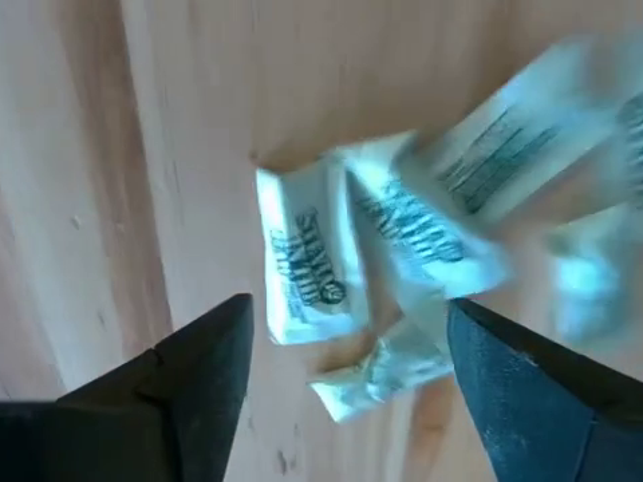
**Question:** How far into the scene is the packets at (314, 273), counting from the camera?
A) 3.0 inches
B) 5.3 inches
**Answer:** B

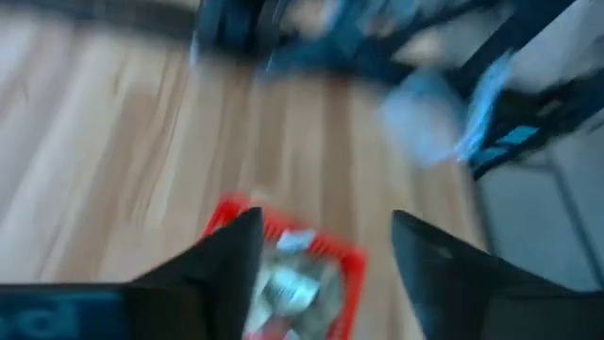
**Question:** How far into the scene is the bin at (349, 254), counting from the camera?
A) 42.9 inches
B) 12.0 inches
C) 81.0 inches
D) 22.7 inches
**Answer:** B

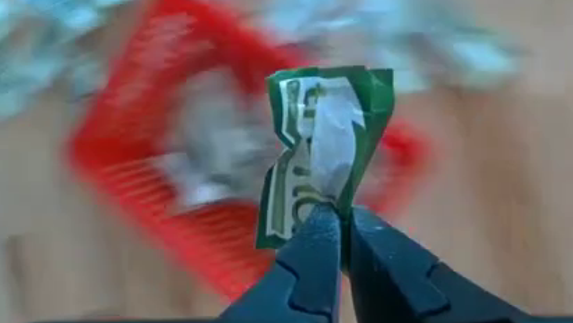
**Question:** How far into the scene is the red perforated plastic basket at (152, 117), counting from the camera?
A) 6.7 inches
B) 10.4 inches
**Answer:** B

